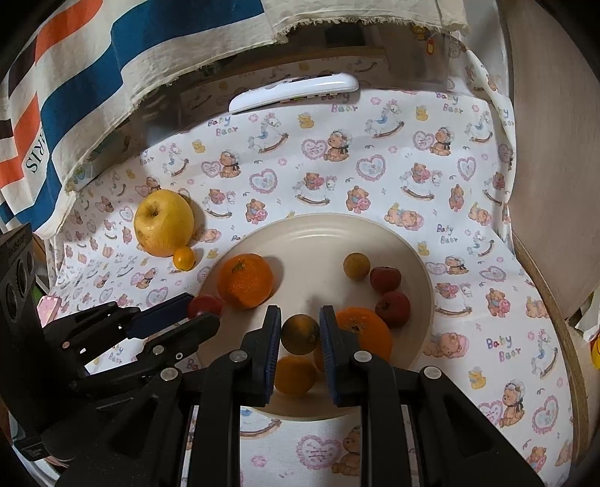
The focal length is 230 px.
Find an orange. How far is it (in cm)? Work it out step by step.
Location: (244, 280)
Edges: (233, 257), (257, 305)
Apparent span = √((257 - 233)² + (305 - 257)²) = 54 px
True span ≈ 4.6 cm
Distance = focal length × true span / apparent span = 230 × 4.6 / 54 = 19.6 cm
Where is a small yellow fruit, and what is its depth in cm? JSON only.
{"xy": [184, 257], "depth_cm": 25.1}
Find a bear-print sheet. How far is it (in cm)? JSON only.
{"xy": [423, 165], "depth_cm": 23.1}
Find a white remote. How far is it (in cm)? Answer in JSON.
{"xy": [292, 88], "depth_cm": 18.6}
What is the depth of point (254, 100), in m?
0.20
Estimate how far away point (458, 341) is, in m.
0.15
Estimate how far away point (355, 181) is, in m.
0.26
